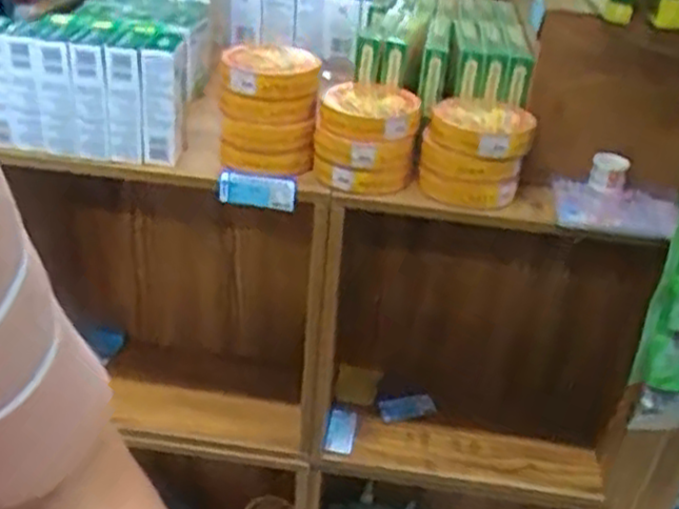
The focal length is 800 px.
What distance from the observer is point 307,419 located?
3.460 feet

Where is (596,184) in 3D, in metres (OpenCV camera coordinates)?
(0.279, -0.076, 0.871)

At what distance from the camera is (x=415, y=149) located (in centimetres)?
89.3

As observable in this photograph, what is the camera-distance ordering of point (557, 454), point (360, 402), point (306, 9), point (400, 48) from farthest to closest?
point (306, 9), point (360, 402), point (557, 454), point (400, 48)

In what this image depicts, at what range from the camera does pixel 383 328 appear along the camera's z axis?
1085 millimetres

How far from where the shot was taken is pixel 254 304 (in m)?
1.140

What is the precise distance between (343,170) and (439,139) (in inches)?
4.26

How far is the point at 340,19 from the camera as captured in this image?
126.4 cm

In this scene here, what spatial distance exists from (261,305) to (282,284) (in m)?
0.056

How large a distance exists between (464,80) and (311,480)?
553 mm

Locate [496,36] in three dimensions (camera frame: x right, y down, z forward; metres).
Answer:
(0.203, -0.282, 1.034)

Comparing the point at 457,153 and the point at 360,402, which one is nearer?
the point at 457,153

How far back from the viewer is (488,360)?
101.6 cm

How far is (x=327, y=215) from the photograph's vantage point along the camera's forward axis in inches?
34.95

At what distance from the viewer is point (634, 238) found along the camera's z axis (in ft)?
2.667

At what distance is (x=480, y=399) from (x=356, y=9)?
616 millimetres

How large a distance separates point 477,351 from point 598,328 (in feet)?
0.557

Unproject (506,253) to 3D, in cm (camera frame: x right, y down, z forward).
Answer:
(18.7, -0.1, 89.5)

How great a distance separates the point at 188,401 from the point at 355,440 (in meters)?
0.243

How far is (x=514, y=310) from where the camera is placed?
95.1 cm

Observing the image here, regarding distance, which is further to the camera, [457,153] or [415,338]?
[415,338]

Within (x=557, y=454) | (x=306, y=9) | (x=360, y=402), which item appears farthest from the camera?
(x=306, y=9)
